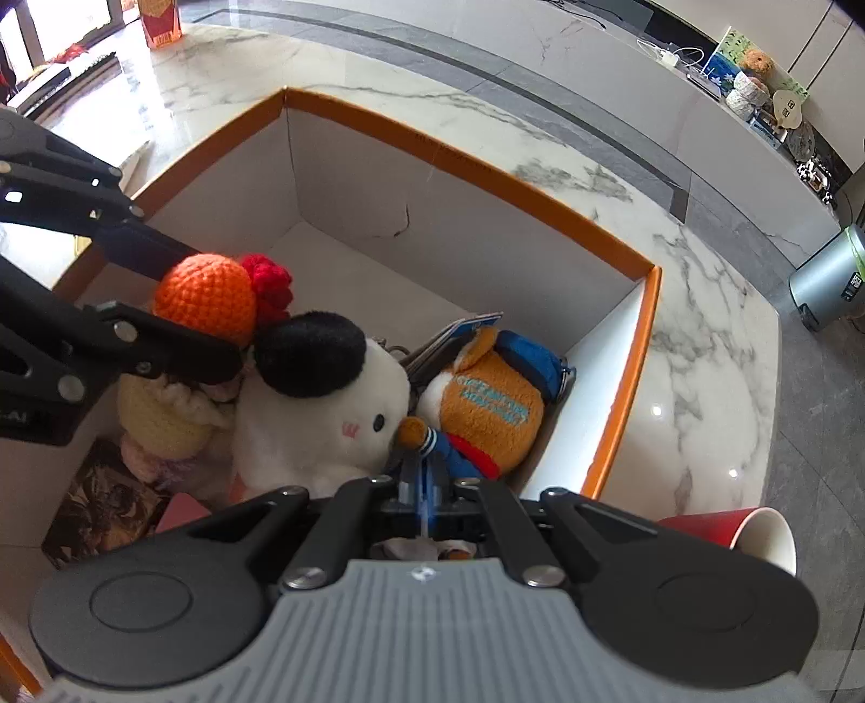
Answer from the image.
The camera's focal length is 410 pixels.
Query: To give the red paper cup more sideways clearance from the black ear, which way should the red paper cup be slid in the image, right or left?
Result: right
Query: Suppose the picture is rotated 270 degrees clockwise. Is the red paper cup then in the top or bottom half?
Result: top
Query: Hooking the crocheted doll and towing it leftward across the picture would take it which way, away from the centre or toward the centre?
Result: away from the centre
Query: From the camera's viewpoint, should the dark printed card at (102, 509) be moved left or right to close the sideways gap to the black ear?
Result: right
